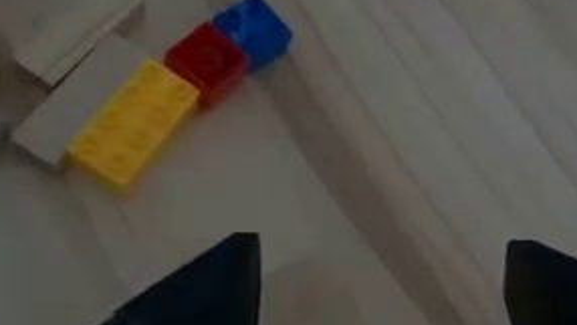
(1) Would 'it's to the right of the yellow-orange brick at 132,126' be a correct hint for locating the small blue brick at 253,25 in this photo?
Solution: yes
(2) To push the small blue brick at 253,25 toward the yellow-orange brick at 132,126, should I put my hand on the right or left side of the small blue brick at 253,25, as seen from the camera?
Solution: right
